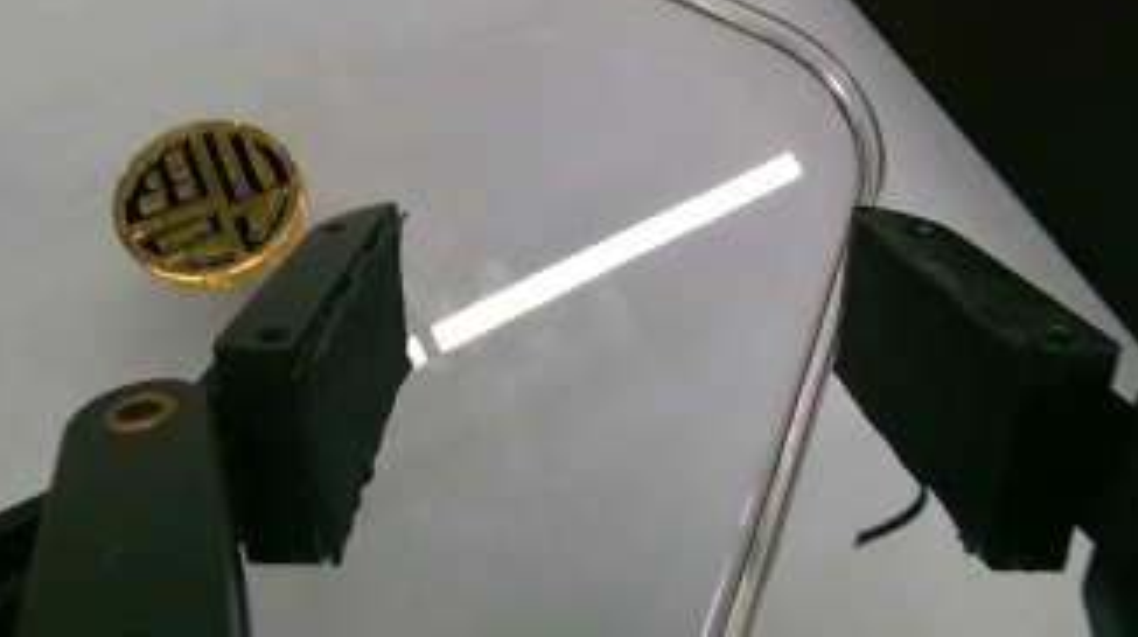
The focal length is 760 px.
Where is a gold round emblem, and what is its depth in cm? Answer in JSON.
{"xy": [208, 201], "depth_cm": 13.8}
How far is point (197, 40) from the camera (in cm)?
19.5
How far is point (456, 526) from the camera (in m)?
0.152
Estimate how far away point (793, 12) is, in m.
0.222
